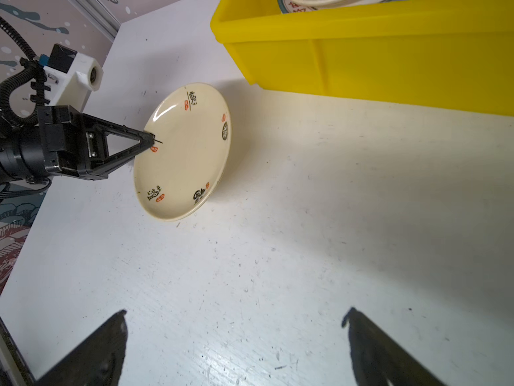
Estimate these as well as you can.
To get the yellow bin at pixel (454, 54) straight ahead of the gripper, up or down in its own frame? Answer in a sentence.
For pointing at the yellow bin at pixel (454, 54), the required vertical shift in the gripper's own frame is up.
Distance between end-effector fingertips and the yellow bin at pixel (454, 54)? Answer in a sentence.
From the end effector fingertips to the yellow bin at pixel (454, 54) it is 203mm.
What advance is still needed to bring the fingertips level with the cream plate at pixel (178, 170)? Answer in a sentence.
To be level with the cream plate at pixel (178, 170), the gripper must still advance 219mm.
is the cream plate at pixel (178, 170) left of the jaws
Yep.
